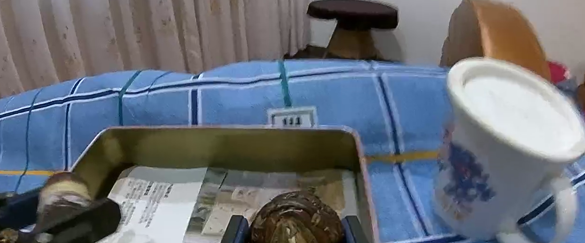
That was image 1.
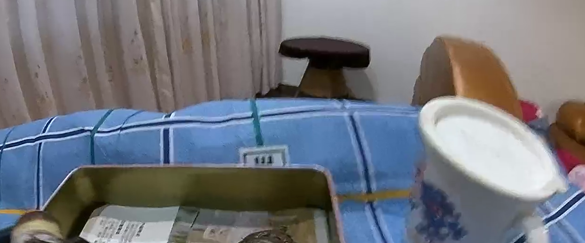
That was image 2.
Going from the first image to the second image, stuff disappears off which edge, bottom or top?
Bottom.
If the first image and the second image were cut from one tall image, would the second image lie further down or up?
Up.
